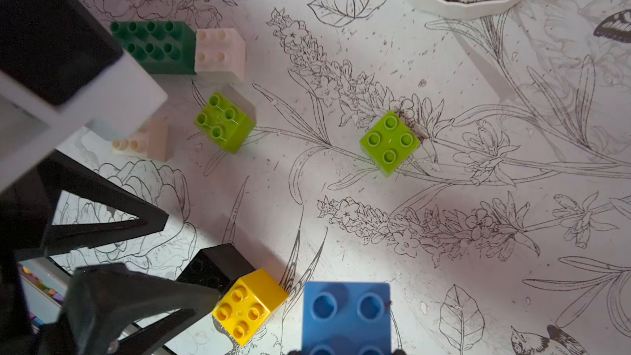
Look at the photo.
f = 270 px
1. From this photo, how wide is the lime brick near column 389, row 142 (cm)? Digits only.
3.2
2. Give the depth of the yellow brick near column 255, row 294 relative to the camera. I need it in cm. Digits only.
18.2
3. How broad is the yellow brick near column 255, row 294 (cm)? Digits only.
3.0
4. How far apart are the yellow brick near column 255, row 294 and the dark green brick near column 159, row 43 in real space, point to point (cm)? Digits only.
20.2
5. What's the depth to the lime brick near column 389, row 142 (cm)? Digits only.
19.0
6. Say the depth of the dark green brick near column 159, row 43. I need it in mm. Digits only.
214
